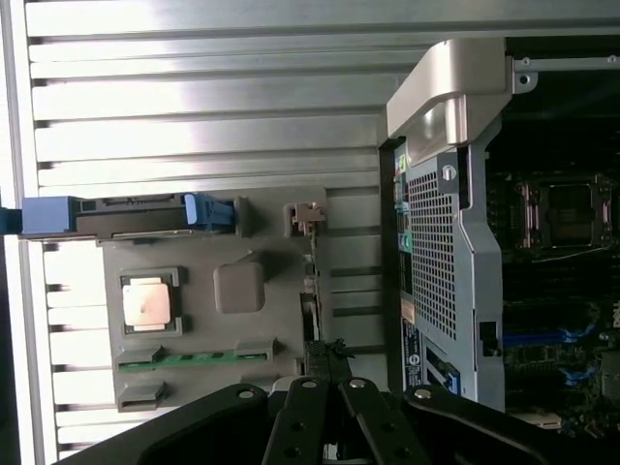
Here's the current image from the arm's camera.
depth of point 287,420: 0.09 meters
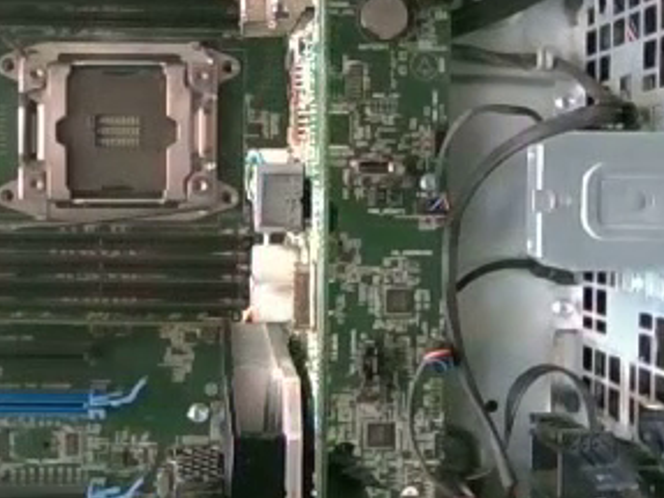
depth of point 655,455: 0.33 meters
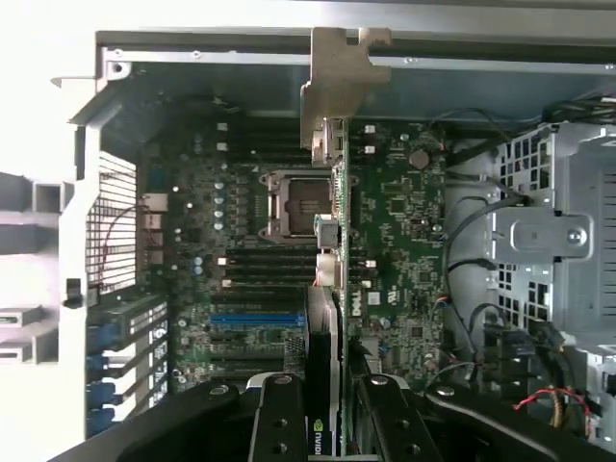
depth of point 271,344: 0.39 meters
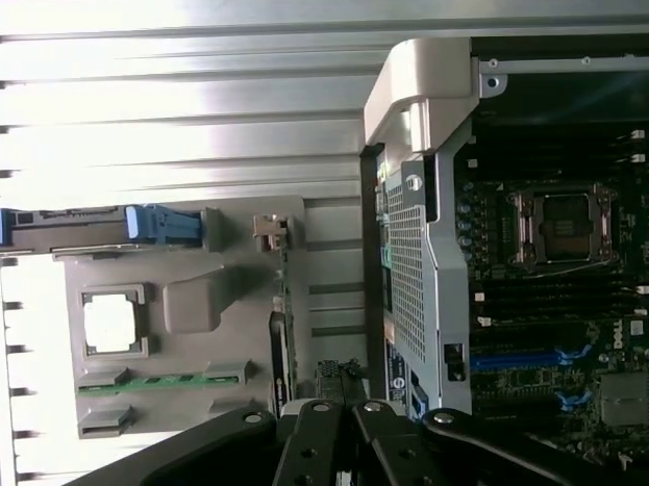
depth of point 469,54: 0.21 meters
